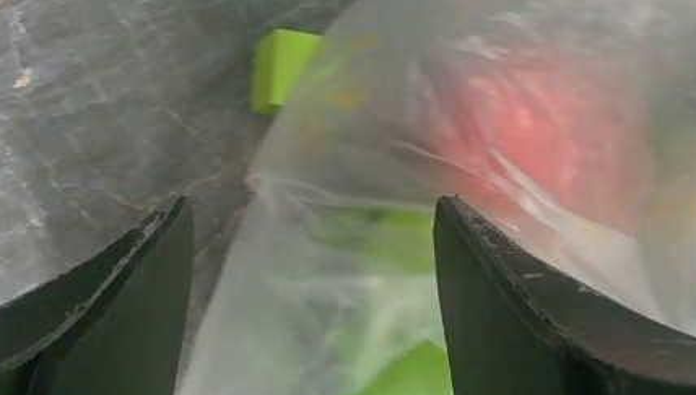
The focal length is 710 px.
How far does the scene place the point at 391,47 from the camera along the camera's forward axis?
8.48 inches

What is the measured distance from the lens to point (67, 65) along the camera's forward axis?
21.8cm

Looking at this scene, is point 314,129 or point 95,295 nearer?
point 95,295

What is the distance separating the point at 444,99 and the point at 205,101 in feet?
0.269

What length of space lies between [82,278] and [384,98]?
0.128m

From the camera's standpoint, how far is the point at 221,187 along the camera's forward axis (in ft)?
0.782

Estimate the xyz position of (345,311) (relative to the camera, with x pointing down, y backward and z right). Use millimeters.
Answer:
(31, -196, -1)

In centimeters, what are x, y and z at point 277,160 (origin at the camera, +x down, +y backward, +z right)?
(-1.2, -21.4, -2.2)

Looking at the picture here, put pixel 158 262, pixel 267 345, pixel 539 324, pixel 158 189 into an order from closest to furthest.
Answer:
1. pixel 539 324
2. pixel 158 262
3. pixel 267 345
4. pixel 158 189

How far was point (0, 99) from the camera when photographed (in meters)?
0.210

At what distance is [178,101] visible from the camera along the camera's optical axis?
9.14 inches

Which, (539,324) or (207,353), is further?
(207,353)

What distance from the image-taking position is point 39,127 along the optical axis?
0.215 meters

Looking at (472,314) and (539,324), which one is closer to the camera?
(539,324)

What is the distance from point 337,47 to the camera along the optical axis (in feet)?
0.729

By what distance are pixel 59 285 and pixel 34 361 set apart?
3.0cm

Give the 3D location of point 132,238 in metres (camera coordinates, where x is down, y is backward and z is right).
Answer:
(0.007, -0.121, -0.037)

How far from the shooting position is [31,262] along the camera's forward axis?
0.703ft

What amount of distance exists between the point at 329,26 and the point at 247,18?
0.032 meters

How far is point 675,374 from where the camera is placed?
65 mm

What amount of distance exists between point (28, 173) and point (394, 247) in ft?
0.375

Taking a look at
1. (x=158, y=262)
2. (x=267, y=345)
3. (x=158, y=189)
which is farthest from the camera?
(x=158, y=189)

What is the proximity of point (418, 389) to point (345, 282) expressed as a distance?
1.37 inches
